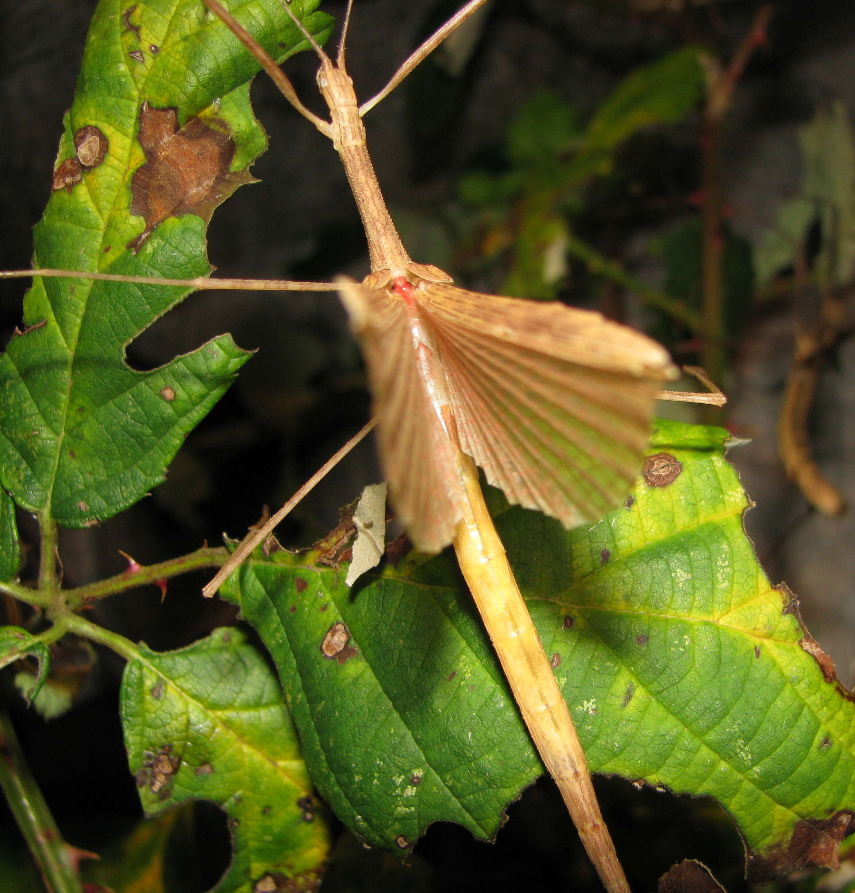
**From where this photo was taken, how far away is the green leaf at (648, 100)?
[1] 14.1 centimeters [2] 23.3 centimeters**
1

**At what distance from the camera does the thin green stem at (146, 576) appear?
[1] 9.1 centimeters [2] 4.7 centimeters [3] 2.4 centimeters**
1

**What is the longest measurement of the thin green stem at (146, 576) (centimeters)?**
1.5 centimeters

